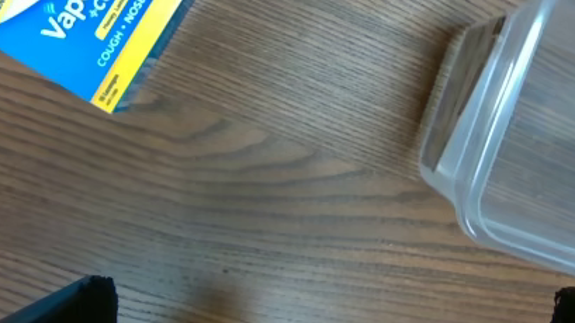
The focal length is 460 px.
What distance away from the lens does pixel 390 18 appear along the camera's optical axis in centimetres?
27.9

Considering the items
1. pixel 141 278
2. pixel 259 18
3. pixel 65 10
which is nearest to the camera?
pixel 65 10

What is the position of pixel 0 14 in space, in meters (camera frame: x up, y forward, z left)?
(0.075, 0.242, 0.145)

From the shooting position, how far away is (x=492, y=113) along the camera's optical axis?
0.689 ft

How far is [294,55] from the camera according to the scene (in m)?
0.279

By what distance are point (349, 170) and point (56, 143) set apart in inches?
6.93

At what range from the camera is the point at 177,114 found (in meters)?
0.282

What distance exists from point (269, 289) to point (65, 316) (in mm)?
232

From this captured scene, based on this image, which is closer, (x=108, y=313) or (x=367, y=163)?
(x=108, y=313)

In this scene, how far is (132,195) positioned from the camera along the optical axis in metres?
0.289

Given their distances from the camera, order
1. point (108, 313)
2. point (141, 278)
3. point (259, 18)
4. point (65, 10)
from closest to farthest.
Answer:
point (108, 313) < point (65, 10) < point (259, 18) < point (141, 278)

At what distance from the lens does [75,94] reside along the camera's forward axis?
277mm

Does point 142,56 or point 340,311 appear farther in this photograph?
point 340,311

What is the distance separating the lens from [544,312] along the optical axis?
321 millimetres

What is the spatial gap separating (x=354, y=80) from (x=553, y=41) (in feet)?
0.455

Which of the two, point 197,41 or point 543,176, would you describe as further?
point 543,176

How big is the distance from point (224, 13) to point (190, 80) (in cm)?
4.5

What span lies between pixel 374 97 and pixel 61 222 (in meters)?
0.206

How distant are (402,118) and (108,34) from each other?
178mm

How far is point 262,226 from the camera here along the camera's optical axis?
0.974 feet

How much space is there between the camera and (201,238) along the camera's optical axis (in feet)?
0.971

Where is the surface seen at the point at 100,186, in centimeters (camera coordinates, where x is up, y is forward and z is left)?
(-1.4, 28.7, 11.2)

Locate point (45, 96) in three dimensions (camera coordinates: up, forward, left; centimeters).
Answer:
(3.8, 27.6, 13.9)
